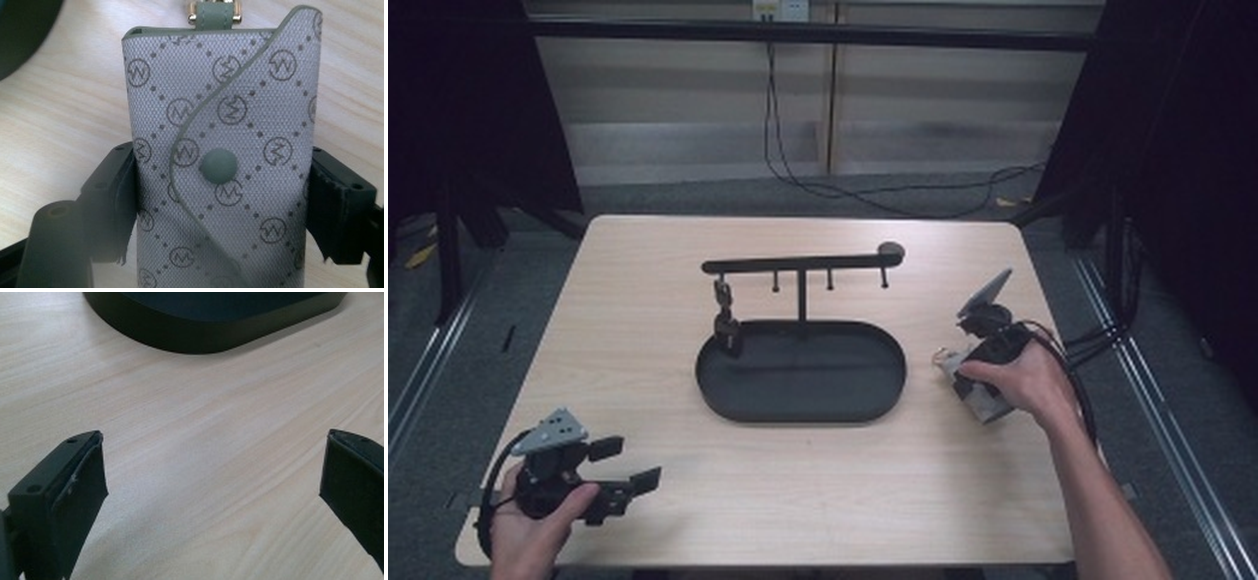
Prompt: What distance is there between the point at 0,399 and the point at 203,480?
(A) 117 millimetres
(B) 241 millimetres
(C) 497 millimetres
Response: A

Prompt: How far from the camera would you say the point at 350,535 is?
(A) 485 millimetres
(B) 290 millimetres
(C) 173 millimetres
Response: C

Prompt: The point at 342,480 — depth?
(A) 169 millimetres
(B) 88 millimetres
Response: B

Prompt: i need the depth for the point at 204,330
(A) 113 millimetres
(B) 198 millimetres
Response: B

